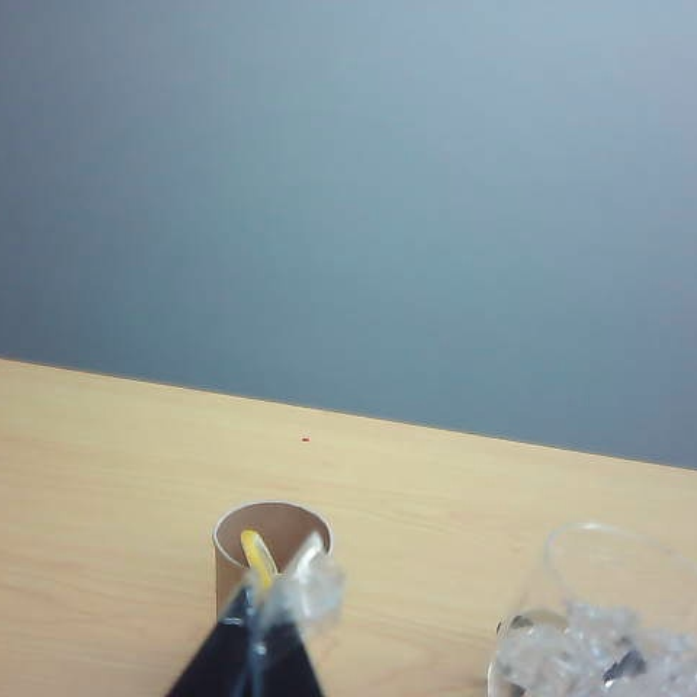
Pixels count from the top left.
Approach-axis distance from fingertips to the paper cup, please.
Around 26.6 centimeters to go.
